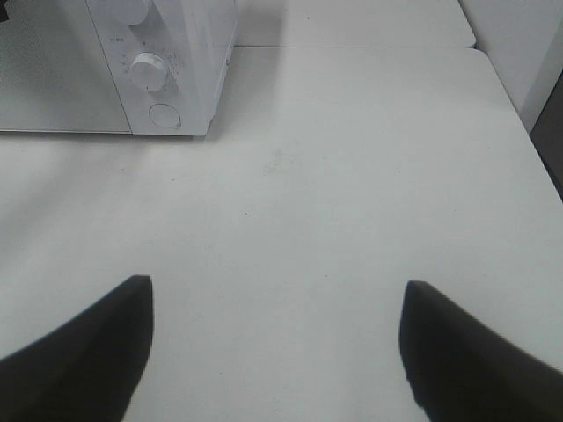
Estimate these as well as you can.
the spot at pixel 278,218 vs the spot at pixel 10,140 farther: spot at pixel 10,140
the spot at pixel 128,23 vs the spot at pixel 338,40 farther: spot at pixel 338,40
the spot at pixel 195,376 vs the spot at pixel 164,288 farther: spot at pixel 164,288
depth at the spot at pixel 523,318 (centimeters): 38.1
